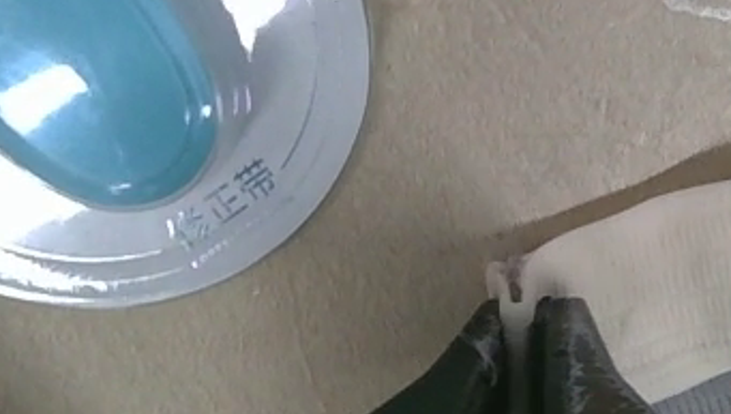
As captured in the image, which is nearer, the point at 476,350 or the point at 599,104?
the point at 476,350

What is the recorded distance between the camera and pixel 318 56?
0.439ft

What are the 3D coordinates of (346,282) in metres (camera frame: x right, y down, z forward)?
(-0.002, 0.012, 0.149)

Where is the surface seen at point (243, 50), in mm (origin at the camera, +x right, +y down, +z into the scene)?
(-16, -21, 133)

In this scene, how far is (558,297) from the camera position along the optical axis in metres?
0.147

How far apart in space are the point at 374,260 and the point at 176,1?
0.156 ft

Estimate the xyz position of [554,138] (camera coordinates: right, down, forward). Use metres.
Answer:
(0.030, -0.011, 0.144)

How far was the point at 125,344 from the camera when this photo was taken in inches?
5.83

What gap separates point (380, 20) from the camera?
0.450ft

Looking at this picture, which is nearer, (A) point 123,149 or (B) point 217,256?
(A) point 123,149

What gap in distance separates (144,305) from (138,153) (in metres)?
0.034

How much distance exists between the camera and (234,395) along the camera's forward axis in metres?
0.153

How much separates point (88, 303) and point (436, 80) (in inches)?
2.28

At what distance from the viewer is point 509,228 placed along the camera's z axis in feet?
0.486

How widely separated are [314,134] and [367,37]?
0.052ft

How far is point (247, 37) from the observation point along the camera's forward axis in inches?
5.20

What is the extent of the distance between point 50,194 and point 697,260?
98 millimetres

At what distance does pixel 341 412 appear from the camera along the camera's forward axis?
6.10 inches

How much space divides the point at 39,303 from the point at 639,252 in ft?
0.295

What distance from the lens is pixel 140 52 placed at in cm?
11.7
